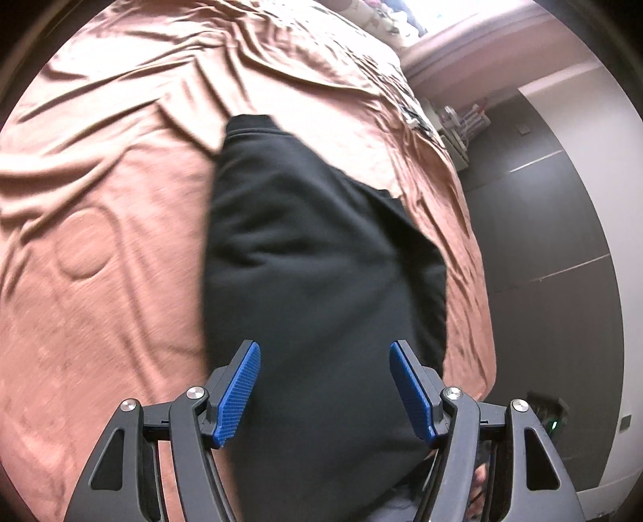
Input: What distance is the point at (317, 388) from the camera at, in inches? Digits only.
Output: 6.5
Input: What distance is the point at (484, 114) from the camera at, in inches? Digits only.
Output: 44.4
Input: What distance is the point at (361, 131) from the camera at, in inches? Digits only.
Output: 14.7
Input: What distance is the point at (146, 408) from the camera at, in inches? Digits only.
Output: 2.5
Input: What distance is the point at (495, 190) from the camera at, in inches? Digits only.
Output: 47.4
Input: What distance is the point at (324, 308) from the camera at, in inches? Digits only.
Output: 7.2
